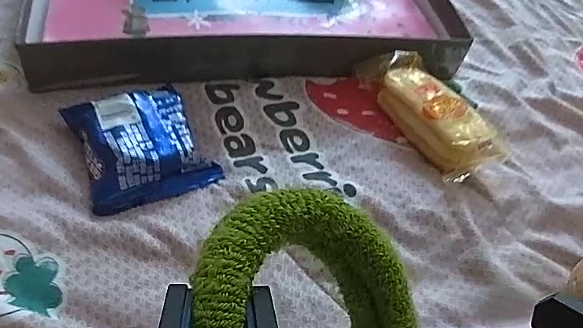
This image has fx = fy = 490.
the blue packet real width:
5.8 centimetres
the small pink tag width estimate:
Not in view
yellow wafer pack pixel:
(438, 117)
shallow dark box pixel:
(243, 60)
